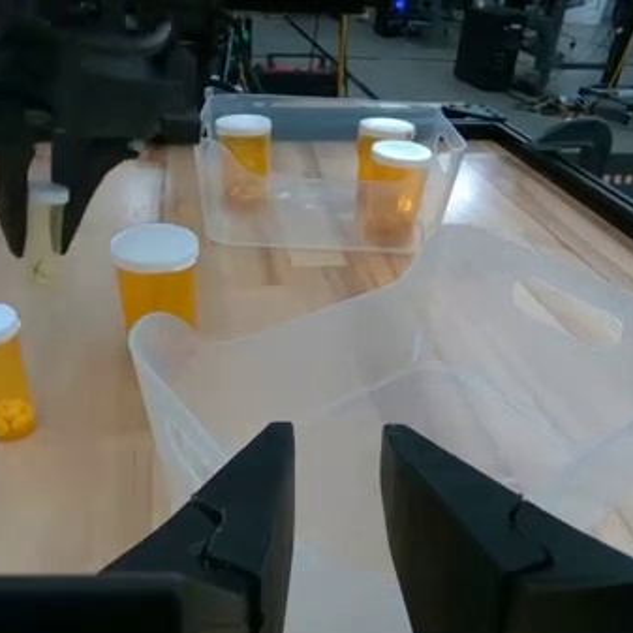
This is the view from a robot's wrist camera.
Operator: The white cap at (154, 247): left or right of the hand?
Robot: left
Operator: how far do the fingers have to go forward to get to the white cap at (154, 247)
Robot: 216 millimetres
